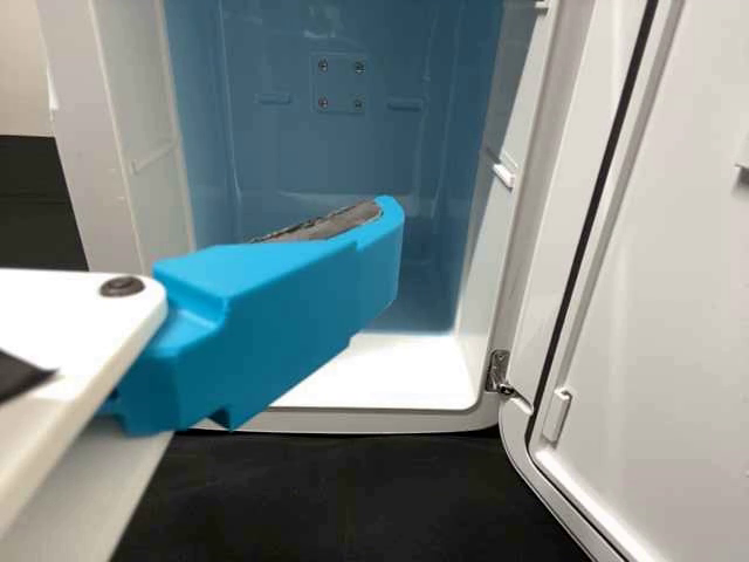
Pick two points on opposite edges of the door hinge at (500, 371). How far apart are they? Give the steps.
Physical size: about 2.6 cm
Endpoints: (500, 350), (500, 392)
Size in the image = 392 - 350 = 42 px
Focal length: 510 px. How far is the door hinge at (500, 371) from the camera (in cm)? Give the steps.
Distance = focal length * physical size / size in the image = 510 * 2.6 / 42 = 31.6 cm
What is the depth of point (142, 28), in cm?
27.4
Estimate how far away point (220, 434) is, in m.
0.357
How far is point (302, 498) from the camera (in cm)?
31.7
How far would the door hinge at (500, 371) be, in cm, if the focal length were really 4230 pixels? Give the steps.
Distance = focal length * physical size / size in the image = 4230 * 2.6 / 42 = 261.9 cm
